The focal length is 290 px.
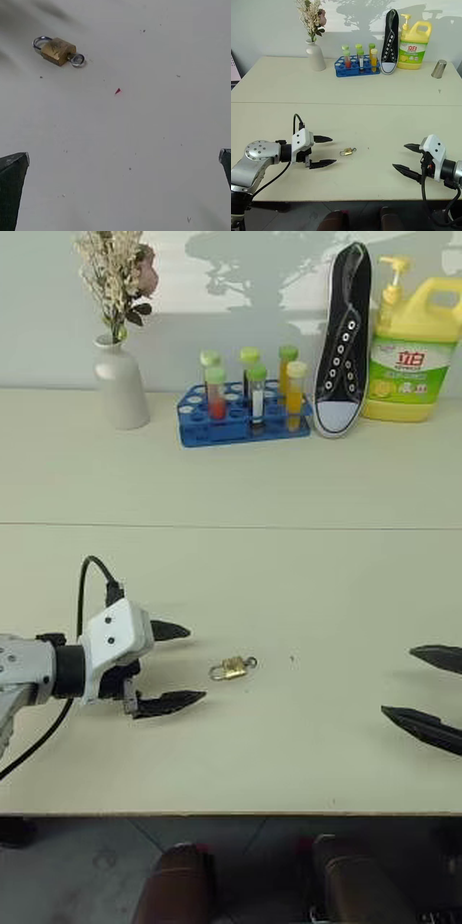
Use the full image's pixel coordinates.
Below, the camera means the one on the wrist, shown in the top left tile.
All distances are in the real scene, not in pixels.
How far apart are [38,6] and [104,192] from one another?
0.229 meters

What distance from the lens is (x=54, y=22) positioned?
294 millimetres

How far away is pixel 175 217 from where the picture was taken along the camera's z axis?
0.149m

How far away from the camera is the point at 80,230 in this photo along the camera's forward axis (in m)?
0.150

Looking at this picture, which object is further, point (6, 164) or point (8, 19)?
point (8, 19)

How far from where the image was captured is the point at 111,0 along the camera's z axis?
12.47 inches

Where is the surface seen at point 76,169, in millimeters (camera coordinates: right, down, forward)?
(-25, 35, 185)

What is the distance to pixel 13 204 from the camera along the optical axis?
0.082 meters

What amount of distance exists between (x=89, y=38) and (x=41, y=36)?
0.148 ft

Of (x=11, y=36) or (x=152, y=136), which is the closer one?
(x=152, y=136)

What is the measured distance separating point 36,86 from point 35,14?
107 millimetres

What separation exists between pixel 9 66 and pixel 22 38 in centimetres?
3.9

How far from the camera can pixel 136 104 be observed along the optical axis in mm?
223

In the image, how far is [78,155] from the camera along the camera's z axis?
0.633 ft

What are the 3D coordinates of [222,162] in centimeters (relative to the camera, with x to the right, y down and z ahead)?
(3.8, 1.7, 10.4)

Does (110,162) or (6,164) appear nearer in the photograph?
(6,164)

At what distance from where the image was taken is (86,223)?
15.5 cm
